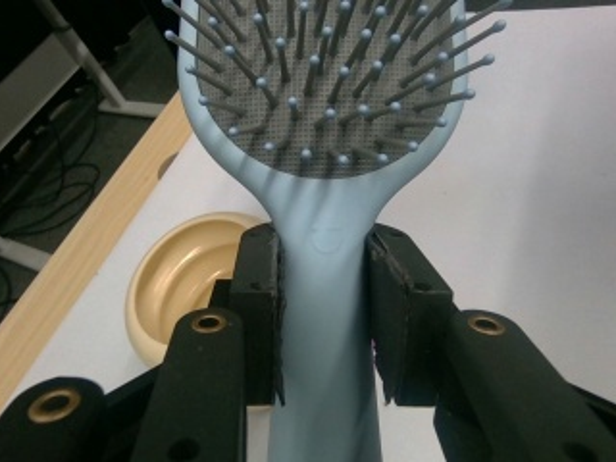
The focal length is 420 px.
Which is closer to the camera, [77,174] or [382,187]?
[382,187]

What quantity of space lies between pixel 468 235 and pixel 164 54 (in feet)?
6.667

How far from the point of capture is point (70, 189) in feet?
5.203

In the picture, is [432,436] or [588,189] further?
[588,189]

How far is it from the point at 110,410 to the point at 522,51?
17.91 inches

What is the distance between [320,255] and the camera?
0.096 m

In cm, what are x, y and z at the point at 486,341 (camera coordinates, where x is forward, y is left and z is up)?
(6.7, -2.8, -1.8)

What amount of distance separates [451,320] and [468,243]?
251 millimetres

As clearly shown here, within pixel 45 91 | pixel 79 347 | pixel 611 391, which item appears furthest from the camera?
pixel 45 91

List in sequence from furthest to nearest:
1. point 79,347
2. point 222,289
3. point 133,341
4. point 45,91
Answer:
point 45,91 > point 79,347 > point 133,341 > point 222,289

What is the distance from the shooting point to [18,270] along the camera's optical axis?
140.1 cm

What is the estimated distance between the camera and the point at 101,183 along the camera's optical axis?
5.114 feet

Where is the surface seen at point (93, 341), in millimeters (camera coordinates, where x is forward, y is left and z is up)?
(341, 181, -93)

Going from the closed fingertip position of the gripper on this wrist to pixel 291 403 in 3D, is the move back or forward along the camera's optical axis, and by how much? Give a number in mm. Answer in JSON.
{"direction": "back", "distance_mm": 20}

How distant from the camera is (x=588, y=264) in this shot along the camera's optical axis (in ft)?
0.920

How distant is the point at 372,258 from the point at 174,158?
1.402 feet

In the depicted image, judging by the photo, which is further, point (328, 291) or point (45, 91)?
point (45, 91)

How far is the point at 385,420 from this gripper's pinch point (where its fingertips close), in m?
0.185

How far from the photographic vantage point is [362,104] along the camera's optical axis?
9.6 centimetres

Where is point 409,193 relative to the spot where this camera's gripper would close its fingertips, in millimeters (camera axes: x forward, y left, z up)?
(232, -78, 38)

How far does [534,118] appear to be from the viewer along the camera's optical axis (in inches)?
14.01

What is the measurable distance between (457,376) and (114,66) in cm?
237.0

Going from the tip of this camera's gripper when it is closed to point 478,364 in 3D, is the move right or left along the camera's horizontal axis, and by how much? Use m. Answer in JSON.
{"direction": "right", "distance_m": 0.022}

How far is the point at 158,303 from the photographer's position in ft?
0.810

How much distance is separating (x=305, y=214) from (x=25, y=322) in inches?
16.59

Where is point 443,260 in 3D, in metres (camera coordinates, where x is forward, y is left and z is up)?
(0.306, -0.097, -0.021)

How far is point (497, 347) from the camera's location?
0.217 feet
